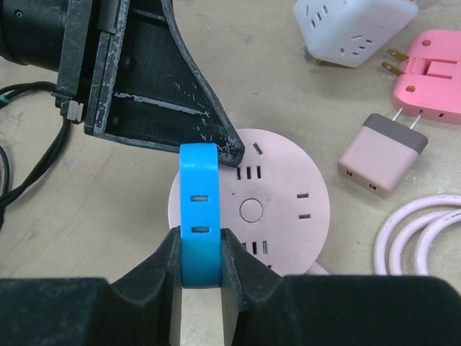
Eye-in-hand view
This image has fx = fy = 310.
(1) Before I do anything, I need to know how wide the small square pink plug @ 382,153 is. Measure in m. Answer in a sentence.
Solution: The span of the small square pink plug @ 382,153 from edge to edge is 0.039 m.
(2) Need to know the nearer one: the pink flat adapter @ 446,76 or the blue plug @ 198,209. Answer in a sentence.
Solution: Of the pink flat adapter @ 446,76 and the blue plug @ 198,209, the shallower in depth is the blue plug.
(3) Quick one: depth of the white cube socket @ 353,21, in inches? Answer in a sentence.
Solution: The range from the camera to the white cube socket @ 353,21 is 8.2 in.
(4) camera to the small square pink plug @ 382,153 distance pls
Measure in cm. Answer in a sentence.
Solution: The small square pink plug @ 382,153 sits 20.8 cm from the camera.
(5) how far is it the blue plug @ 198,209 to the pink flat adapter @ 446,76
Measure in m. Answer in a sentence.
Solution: The actual distance between the blue plug @ 198,209 and the pink flat adapter @ 446,76 is close to 0.213 m.
